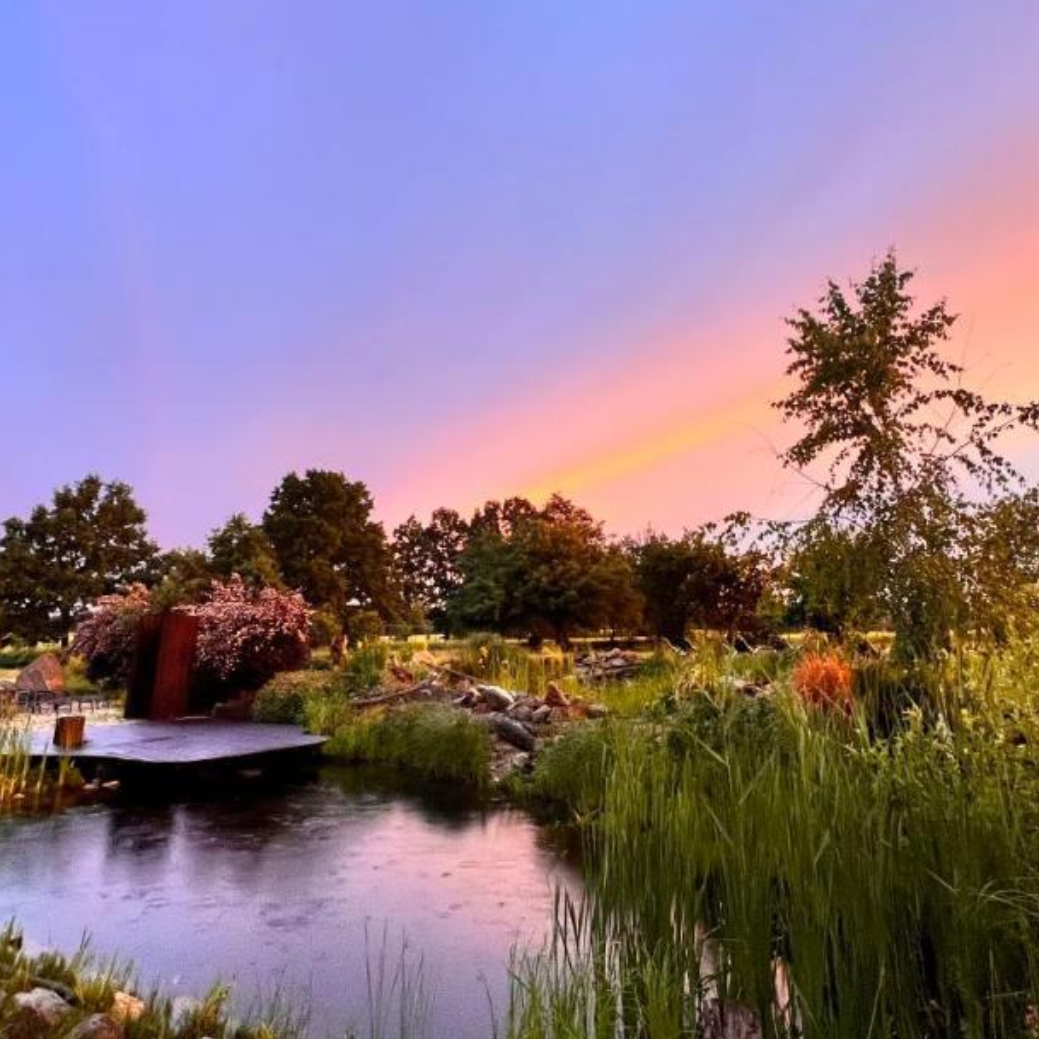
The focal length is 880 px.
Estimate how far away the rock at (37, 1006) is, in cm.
335.2
